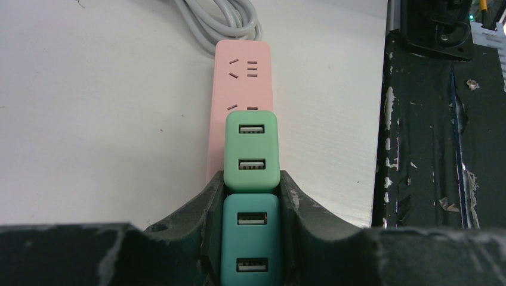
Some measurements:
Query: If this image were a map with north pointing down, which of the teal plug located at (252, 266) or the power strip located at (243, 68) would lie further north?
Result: The teal plug.
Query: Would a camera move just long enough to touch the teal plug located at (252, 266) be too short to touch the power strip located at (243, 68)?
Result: Yes.
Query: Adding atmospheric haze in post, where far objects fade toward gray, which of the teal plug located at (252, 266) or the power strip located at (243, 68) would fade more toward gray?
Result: The power strip.
